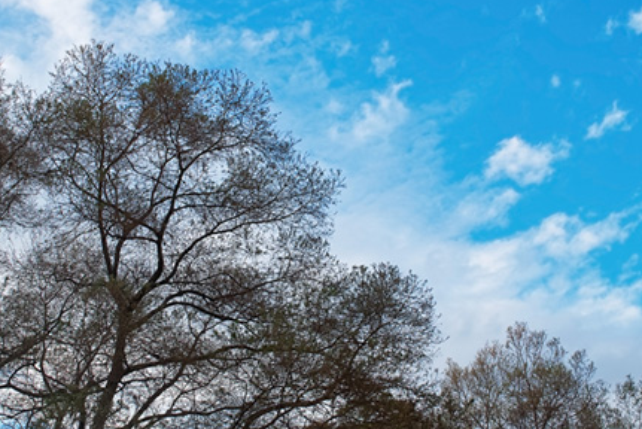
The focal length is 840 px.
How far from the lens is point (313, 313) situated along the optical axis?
585 inches

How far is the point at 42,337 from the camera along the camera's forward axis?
1423 centimetres

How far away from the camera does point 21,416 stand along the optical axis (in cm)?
1389

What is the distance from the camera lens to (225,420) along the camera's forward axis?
47.8 feet

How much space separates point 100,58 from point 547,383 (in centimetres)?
1921

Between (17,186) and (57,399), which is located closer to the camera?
(57,399)

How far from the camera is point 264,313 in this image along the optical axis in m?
15.0

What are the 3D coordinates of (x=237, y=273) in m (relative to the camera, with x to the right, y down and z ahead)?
(-1.63, 1.15, 16.29)

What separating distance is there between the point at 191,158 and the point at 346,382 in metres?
5.47

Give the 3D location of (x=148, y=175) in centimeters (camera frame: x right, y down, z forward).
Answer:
(-346, -79, 1663)

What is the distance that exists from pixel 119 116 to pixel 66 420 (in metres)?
6.06

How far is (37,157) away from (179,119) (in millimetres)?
2966

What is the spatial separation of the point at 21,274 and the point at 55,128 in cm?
288

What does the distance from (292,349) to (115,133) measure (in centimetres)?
569

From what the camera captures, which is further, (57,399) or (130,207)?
(130,207)

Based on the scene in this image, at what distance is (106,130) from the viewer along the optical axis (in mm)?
16026

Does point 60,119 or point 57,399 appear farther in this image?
point 60,119

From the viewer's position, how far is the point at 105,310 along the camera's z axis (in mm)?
14689

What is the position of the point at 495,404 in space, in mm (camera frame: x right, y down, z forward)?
(5925, 6467, 28882)

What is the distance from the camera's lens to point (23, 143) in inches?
645

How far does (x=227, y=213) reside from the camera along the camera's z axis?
1665 centimetres
